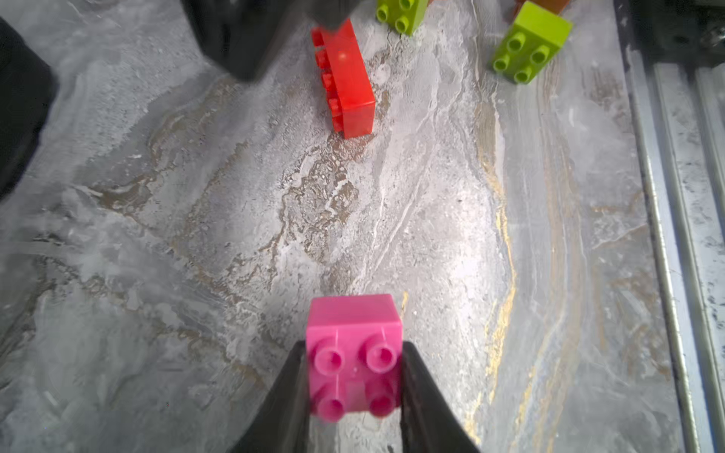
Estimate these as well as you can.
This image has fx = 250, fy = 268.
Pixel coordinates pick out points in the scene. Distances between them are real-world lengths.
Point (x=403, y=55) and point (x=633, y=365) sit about 0.228 m from each other.
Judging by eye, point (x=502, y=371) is 0.141 m from the camera.
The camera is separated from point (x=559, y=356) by 0.144 m.
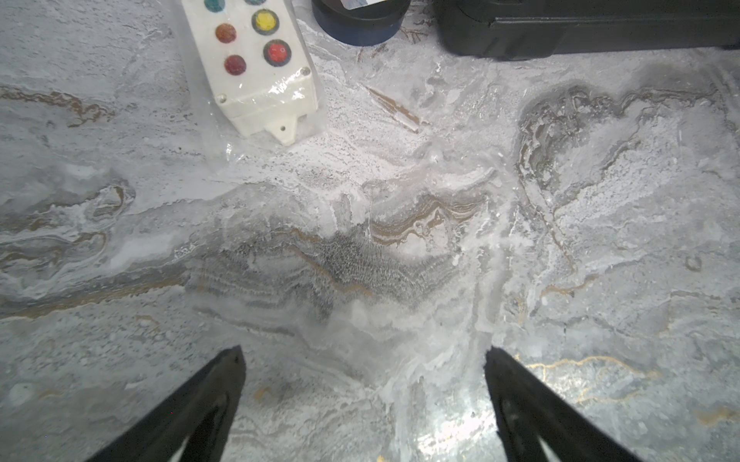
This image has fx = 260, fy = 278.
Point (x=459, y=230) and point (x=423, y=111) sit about 0.088 m from each other.
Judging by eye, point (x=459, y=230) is 0.175 m from the camera.
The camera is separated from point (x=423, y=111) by 0.195 m.
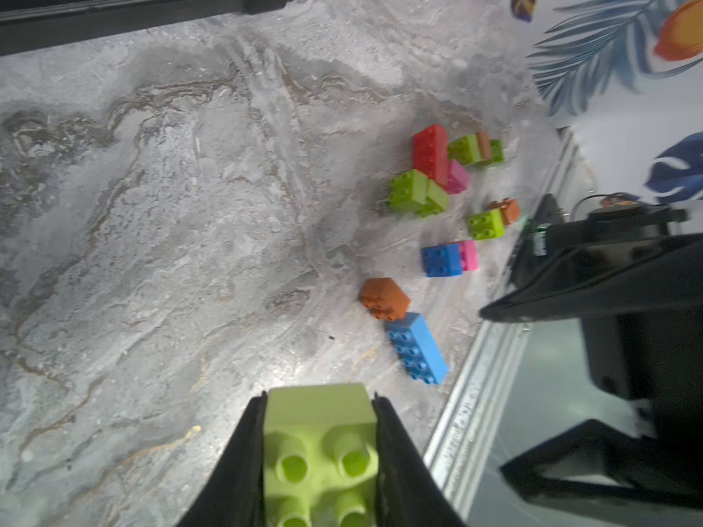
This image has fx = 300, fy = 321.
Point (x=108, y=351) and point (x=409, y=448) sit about 0.179 m from each other.
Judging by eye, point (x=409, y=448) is 0.077 m from the camera.
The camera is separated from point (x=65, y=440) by 0.150 m.
